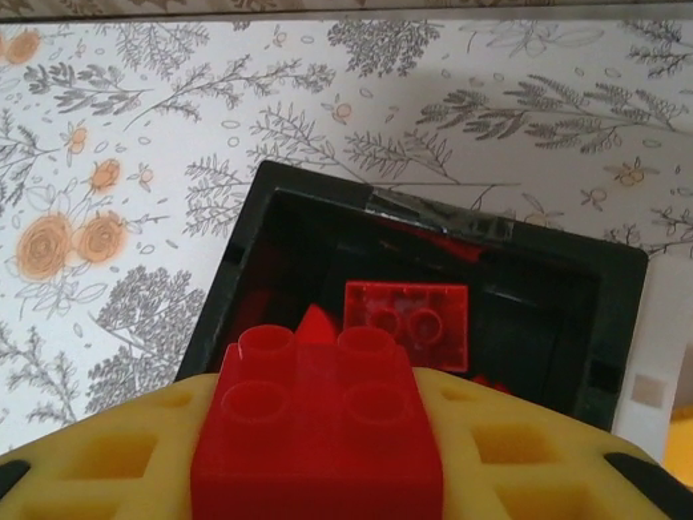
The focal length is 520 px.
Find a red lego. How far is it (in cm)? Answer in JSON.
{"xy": [317, 427], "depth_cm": 7.0}
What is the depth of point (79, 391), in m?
0.27
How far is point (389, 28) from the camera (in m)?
0.27
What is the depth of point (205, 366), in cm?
16.5
